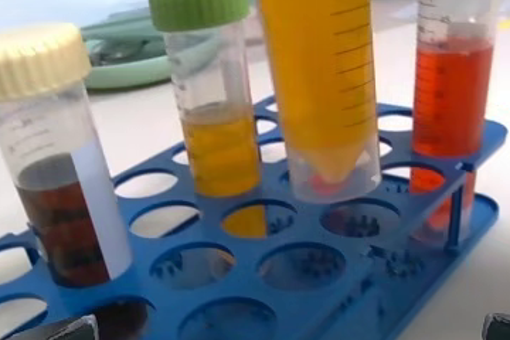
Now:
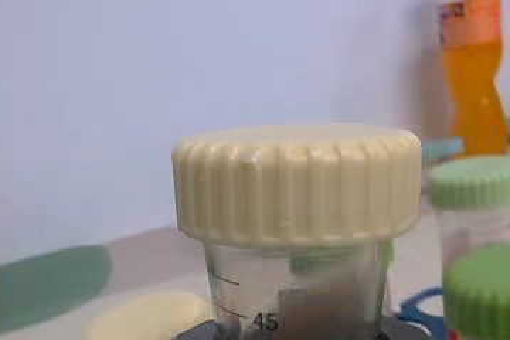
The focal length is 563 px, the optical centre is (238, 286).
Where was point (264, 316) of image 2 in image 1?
moved
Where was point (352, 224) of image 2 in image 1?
moved
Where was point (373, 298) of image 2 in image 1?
moved
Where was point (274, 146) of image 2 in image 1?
moved
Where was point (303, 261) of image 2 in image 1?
moved
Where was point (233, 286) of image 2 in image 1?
moved
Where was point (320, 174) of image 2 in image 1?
moved
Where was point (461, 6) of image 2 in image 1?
out of view
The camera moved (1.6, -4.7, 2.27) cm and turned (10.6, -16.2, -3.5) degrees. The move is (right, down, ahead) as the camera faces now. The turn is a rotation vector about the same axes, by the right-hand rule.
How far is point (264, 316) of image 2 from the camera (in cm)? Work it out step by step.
Match in image 1: it moved, so can't triangulate
Estimated depth ≈ 7.5 cm
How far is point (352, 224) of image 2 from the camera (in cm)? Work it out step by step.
Match in image 1: it moved, so can't triangulate
Estimated depth ≈ 6.8 cm
